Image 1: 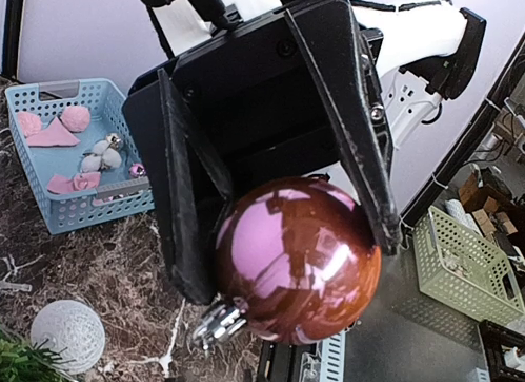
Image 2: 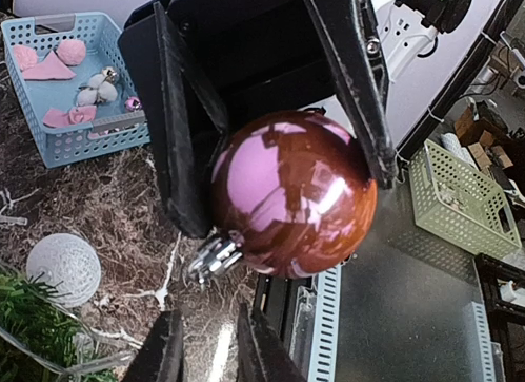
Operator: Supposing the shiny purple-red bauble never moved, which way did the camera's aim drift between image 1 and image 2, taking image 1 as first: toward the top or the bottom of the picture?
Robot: the bottom
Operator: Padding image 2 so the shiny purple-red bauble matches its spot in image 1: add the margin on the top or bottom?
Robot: top
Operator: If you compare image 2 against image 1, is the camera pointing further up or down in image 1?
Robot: up
